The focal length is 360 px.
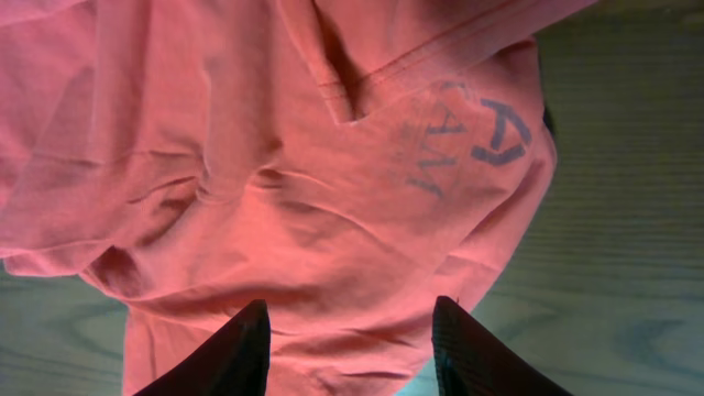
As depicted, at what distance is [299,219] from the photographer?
234 mm

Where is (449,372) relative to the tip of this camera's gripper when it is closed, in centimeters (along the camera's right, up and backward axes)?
(2.3, -0.6, 1.3)

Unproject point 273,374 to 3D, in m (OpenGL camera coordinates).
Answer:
(-0.058, -0.137, -0.273)

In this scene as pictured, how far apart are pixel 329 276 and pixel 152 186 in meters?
0.132

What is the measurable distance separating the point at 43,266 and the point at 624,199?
0.361 metres

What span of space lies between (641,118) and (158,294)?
1.055ft

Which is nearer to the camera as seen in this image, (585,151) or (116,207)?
(585,151)

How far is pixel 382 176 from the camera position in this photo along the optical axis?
0.219m

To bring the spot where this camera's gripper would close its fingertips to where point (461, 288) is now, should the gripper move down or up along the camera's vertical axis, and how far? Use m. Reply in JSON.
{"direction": "down", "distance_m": 0.027}

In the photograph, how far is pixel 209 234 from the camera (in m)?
0.240

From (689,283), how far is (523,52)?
7.25 inches

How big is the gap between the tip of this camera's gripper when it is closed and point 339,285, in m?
0.156

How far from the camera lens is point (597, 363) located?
0.250 m

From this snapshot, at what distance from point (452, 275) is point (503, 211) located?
54 mm

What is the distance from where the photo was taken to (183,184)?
9.12 inches

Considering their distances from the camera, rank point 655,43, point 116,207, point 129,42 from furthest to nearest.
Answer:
1. point 116,207
2. point 129,42
3. point 655,43

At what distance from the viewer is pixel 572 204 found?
216 millimetres

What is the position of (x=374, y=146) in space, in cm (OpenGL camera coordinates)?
(1.5, 3.0, -21.4)

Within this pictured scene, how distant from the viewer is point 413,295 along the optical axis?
0.246 metres

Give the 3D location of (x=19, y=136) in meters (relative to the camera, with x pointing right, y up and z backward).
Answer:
(-0.219, 0.039, -0.235)

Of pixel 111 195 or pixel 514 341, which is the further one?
pixel 514 341

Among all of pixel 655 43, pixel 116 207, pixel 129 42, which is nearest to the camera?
pixel 655 43

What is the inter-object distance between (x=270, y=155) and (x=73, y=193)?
0.124 meters

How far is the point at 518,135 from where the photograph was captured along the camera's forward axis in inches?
7.91

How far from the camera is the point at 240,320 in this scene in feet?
0.258

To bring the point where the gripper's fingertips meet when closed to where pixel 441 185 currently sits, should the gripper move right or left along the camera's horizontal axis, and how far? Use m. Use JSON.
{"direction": "right", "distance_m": 0.057}
